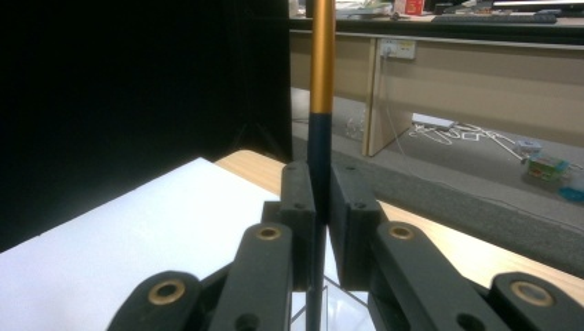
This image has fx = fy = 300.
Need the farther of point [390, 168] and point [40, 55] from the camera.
Point [390, 168]
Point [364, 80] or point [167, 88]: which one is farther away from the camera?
Point [364, 80]
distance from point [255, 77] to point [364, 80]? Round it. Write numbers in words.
Two feet
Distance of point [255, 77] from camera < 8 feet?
Yes
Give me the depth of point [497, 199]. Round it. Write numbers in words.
Five feet
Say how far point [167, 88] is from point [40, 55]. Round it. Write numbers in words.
One foot
